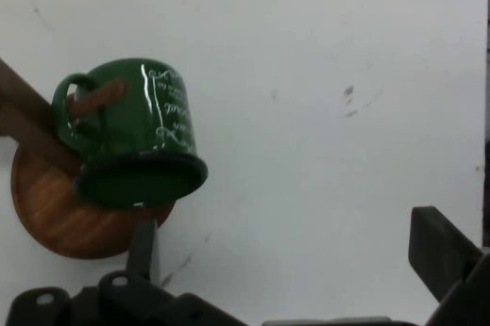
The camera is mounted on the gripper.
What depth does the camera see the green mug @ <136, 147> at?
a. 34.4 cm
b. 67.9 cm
a

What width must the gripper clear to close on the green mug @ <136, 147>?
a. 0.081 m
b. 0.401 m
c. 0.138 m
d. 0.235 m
a

